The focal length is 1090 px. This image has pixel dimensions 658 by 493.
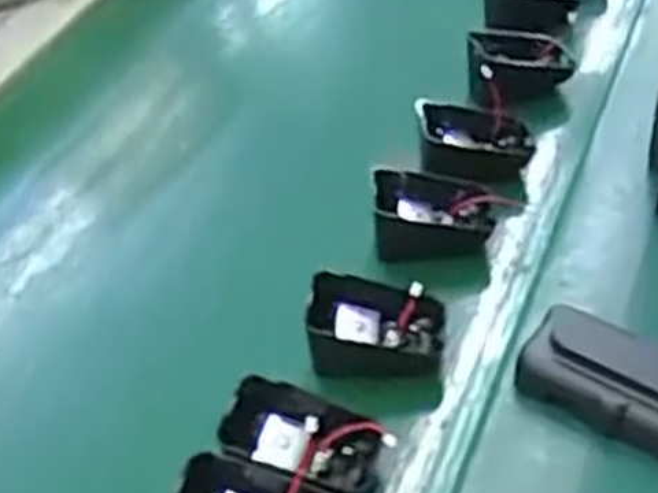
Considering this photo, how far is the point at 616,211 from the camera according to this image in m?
0.606

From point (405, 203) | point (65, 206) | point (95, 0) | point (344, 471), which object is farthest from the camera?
point (95, 0)

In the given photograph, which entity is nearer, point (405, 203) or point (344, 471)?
point (344, 471)

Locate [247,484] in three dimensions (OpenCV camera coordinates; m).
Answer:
(-0.035, 0.101, 0.463)

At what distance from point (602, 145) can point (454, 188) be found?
0.330ft

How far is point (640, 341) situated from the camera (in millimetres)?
499

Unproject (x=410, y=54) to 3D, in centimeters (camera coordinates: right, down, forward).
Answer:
(8.2, -19.2, 109.4)

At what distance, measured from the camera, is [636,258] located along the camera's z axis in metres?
0.576

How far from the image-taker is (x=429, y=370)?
0.522 metres

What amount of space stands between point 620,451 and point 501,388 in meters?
0.066

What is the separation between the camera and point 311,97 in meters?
1.134

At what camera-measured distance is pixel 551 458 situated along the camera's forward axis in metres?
0.479

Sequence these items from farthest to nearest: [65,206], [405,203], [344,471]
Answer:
[65,206], [405,203], [344,471]

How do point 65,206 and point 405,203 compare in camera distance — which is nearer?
point 405,203

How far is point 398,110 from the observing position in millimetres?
1130

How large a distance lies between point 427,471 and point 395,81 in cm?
67.9

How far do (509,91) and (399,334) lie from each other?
0.744 feet

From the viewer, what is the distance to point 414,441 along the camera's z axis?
19.91 inches

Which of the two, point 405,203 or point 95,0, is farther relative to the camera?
point 95,0

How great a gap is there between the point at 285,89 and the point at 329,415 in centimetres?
67.6

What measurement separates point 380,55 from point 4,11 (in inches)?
14.58

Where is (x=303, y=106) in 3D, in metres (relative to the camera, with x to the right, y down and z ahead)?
(-0.025, -0.144, 1.134)

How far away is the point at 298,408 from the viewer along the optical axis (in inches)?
19.45
